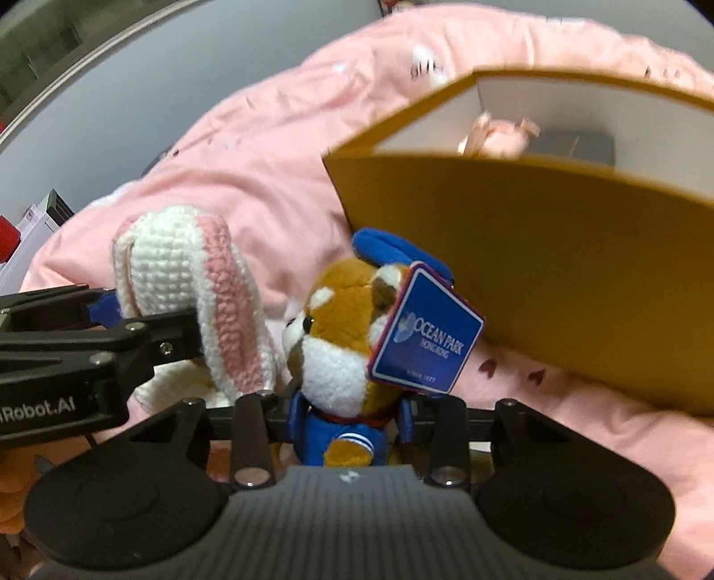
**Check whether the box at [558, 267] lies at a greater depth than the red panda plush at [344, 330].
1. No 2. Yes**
2

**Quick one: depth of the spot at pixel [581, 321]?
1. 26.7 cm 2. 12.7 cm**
2

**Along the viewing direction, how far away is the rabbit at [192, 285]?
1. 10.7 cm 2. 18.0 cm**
1

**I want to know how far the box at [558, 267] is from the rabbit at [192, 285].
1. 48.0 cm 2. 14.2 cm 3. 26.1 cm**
2

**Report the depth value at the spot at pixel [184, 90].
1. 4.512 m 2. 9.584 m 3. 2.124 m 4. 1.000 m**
4

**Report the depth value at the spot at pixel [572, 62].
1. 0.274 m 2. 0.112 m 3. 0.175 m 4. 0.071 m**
1

